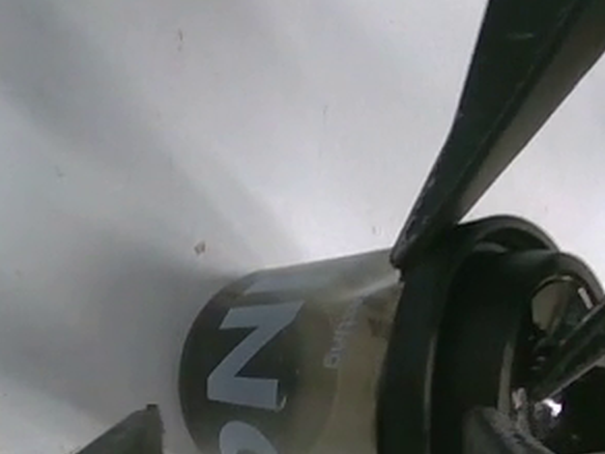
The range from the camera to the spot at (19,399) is 20 cm.
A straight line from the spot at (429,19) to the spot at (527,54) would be 19 cm long.
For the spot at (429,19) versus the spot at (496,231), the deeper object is the spot at (429,19).
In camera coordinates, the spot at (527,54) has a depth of 15 cm.
